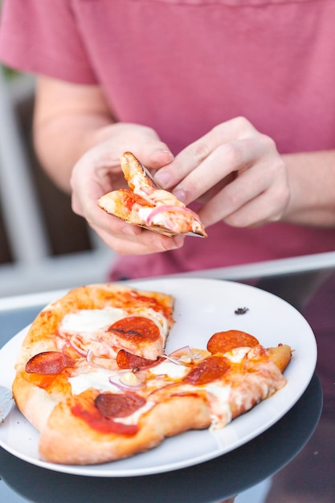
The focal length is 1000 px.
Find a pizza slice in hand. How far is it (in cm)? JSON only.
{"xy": [149, 203], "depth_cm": 87.6}
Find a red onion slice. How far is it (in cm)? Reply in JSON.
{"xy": [169, 209], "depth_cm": 85.6}
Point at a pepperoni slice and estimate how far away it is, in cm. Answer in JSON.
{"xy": [230, 341], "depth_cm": 87.0}
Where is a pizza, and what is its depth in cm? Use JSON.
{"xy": [131, 375], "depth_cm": 80.4}
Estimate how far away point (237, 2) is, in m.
1.117
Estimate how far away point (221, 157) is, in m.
0.921
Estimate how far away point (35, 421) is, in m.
0.795
